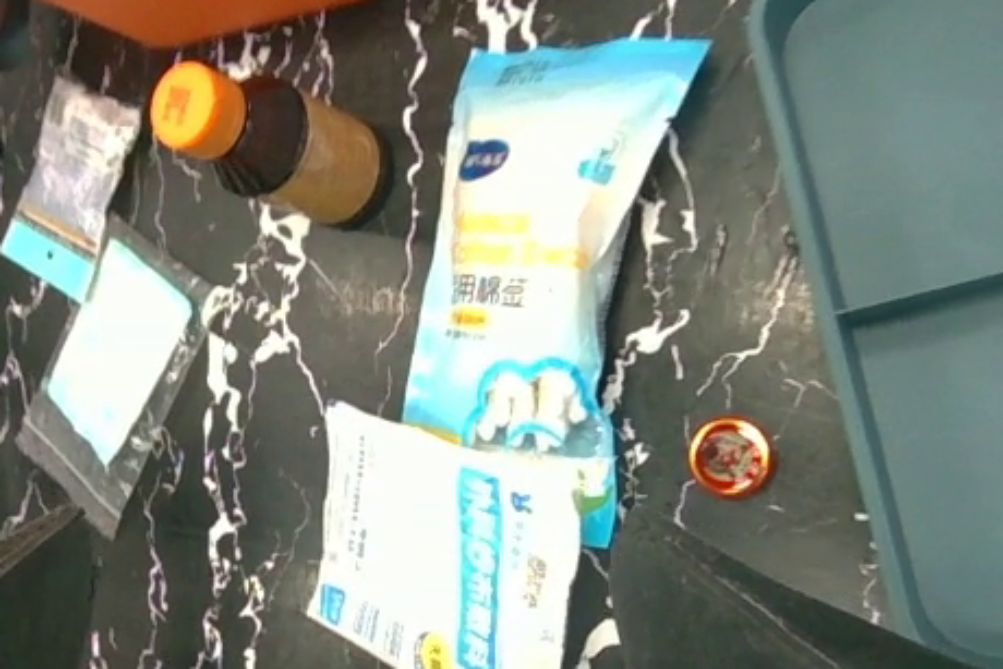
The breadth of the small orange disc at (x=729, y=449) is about 2.5 centimetres.
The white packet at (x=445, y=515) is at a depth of 32.4 centimetres.
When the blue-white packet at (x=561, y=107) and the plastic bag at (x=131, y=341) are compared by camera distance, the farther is the plastic bag.
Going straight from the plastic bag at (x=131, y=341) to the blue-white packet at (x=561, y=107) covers 23.3 centimetres.
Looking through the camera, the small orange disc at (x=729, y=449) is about 29.9 centimetres away.
